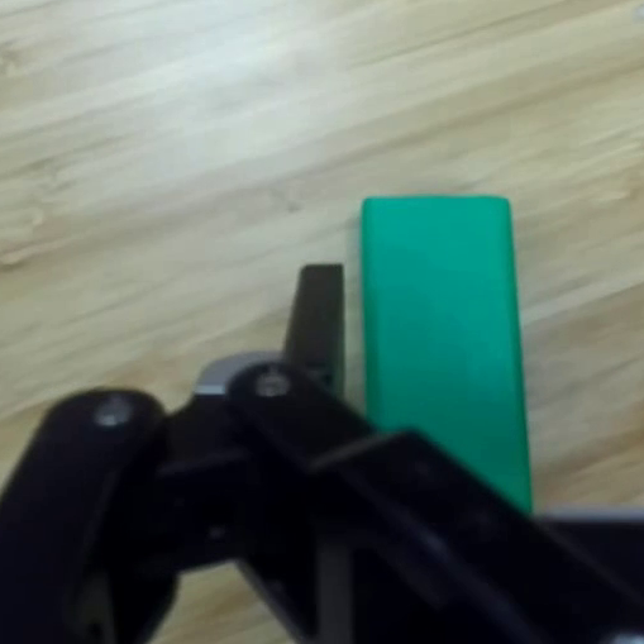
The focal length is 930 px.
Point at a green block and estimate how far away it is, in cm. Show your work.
Pixel: (443, 334)
Edge pixels: (362, 360), (521, 349)
Apparent size = √((521 - 362)² + (360 - 349)²) = 159 px
True size ≈ 2.9 cm
Depth = focal length × true size / apparent size = 930 × 2.9 / 159 = 17.0 cm
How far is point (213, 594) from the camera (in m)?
0.164
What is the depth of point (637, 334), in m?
0.185
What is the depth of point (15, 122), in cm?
18.4
